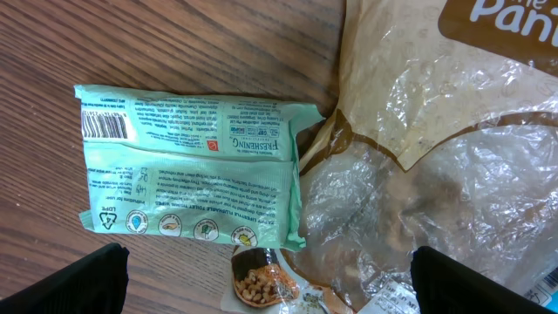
How far in front of the end effector tip, along its axis, is the mint-green packet near (193, 155)? (Unit: centimeters) The mint-green packet near (193, 155) is 4.9 cm ahead.
What lateral correction lines the TCP up with the mint-green packet near (193, 155)? (Unit: centimeters) Approximately 3.9 cm left.
In the end effector frame, what up/down move lines me up with the mint-green packet near (193, 155)? (Unit: centimeters) 1.6 cm up relative to the gripper axis.
